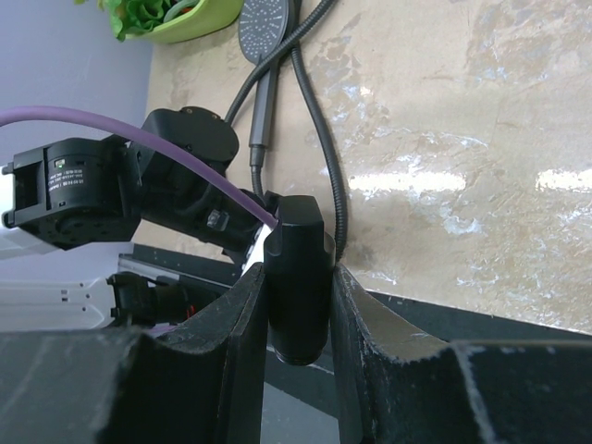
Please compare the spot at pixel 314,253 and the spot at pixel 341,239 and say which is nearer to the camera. the spot at pixel 314,253
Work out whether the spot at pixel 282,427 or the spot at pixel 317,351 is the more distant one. the spot at pixel 282,427
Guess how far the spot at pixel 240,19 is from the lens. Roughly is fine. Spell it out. five hundred fifty-eight millimetres
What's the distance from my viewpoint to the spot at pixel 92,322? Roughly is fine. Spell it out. four hundred ninety-four millimetres
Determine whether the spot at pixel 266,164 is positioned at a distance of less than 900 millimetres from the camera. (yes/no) yes
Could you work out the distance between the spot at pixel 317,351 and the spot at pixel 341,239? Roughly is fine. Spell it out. two hundred ninety-five millimetres
